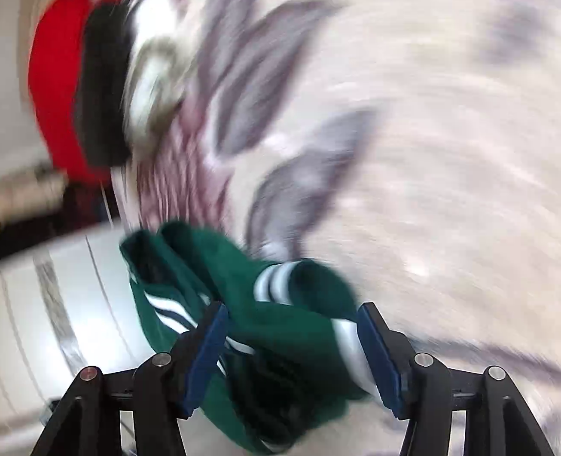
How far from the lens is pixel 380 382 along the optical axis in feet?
0.257

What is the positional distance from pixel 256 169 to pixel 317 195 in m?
0.077

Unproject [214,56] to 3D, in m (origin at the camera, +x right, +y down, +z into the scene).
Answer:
(-0.076, -0.194, 0.243)

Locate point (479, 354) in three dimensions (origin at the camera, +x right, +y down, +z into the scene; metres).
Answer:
(0.127, 0.080, 0.117)

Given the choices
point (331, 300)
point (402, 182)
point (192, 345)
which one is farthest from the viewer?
point (331, 300)

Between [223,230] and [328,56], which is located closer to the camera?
[328,56]

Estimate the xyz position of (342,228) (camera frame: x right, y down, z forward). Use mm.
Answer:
(44, 0, 182)

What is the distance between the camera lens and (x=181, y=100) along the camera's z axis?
326 mm

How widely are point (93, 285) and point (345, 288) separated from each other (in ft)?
5.712

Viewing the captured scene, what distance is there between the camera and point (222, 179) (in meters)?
0.291

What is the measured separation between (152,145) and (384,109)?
42.7cm

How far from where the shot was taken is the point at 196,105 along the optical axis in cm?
29.9

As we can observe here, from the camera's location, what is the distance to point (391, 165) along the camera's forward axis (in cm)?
14.1

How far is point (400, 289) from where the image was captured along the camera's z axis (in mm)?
157

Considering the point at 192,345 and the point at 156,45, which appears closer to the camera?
the point at 192,345

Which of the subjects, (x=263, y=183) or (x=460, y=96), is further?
(x=263, y=183)

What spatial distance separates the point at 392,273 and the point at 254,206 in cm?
14.7

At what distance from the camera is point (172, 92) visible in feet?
1.039

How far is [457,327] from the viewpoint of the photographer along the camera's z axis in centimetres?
12.8

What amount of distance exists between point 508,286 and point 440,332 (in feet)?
0.190

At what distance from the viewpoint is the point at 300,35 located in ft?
0.519

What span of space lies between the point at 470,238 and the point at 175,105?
39.2cm

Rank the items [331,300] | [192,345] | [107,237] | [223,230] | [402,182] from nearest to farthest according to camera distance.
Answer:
1. [192,345]
2. [402,182]
3. [331,300]
4. [223,230]
5. [107,237]
